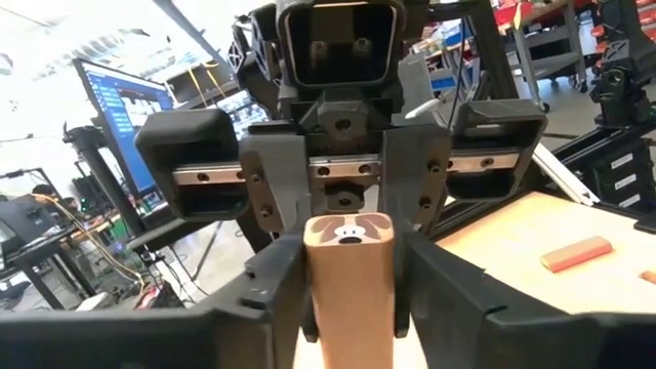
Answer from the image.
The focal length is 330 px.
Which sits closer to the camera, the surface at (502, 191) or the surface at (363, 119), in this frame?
The surface at (363, 119)

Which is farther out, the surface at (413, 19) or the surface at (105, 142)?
The surface at (105, 142)

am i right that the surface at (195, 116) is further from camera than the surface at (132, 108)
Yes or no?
No

